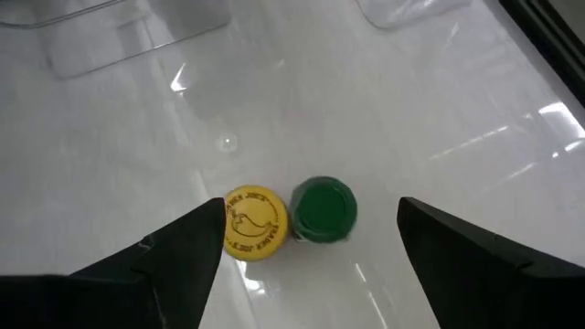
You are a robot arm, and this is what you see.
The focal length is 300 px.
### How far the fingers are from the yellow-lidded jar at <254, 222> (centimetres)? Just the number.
9.4

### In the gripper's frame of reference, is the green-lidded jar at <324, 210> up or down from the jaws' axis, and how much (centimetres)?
down by 4.2

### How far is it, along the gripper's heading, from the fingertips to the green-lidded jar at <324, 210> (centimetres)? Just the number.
7.7

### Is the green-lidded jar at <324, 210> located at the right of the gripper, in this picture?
Yes

